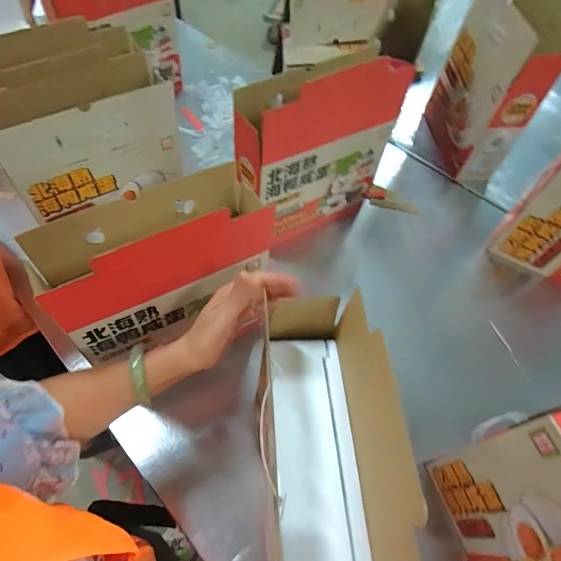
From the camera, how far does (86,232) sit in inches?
16.93

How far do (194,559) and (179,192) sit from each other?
1072 mm

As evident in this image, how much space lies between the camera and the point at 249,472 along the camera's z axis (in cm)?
53.6

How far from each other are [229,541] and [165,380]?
27.6cm

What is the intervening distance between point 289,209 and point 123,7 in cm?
63.0

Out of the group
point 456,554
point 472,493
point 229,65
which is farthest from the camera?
point 229,65

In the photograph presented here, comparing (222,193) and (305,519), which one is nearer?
(305,519)

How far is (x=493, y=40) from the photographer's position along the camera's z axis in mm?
846

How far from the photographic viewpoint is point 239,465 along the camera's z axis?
0.541m

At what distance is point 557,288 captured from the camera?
795mm

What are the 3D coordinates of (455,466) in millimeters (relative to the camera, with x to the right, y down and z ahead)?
(227, 249, 490)

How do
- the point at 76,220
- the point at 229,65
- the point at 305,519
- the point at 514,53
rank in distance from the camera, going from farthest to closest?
the point at 229,65
the point at 514,53
the point at 76,220
the point at 305,519

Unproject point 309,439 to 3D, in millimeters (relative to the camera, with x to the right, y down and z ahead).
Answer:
(29, 174, 387)

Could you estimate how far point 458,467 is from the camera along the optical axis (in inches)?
19.08

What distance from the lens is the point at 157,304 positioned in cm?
46.1

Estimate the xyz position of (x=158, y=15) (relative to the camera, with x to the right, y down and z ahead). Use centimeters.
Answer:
(-30.4, -63.0, 95.1)

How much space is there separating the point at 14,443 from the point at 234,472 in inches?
13.06

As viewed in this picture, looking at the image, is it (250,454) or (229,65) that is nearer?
(250,454)

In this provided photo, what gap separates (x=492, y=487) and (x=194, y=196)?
500mm

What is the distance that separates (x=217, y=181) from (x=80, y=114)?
234mm

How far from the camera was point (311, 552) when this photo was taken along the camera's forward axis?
31.9cm

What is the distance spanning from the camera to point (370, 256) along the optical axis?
800 mm

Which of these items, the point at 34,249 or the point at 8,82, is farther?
the point at 8,82
